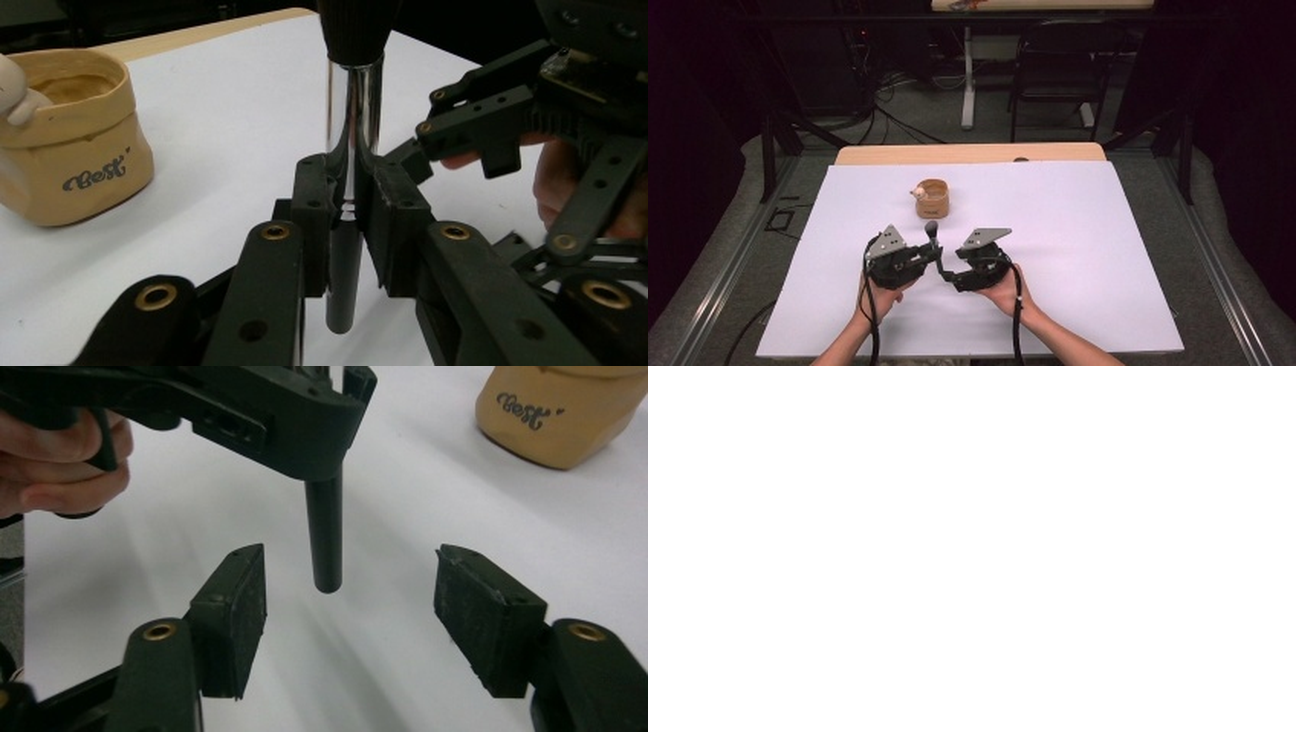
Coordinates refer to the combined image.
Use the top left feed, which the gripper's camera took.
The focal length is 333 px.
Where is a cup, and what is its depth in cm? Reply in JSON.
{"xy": [74, 137], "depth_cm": 16.8}
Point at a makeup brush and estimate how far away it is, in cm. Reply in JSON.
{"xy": [354, 107], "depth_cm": 8.2}
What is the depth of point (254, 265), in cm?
6.4
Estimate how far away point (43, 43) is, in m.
1.512
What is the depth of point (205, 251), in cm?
19.9
